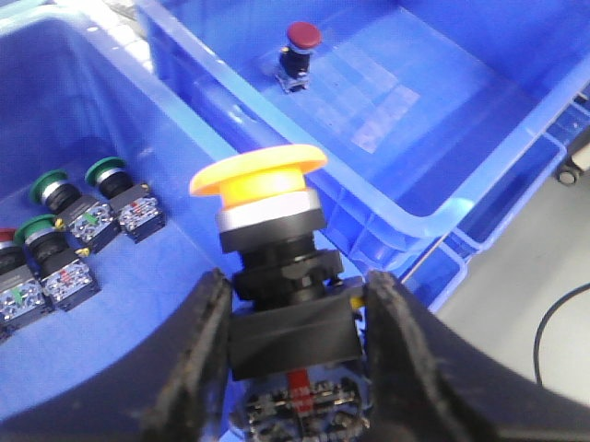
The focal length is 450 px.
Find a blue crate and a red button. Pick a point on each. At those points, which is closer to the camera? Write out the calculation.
Blue crate: at (430, 94), depth ≈ 59.5 cm
Red button: at (304, 34), depth ≈ 49.6 cm
Compare the depths: 49.6 < 59.5
Closer: red button
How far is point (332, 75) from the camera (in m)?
0.583
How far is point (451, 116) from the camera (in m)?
0.580
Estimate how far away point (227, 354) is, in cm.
10.6
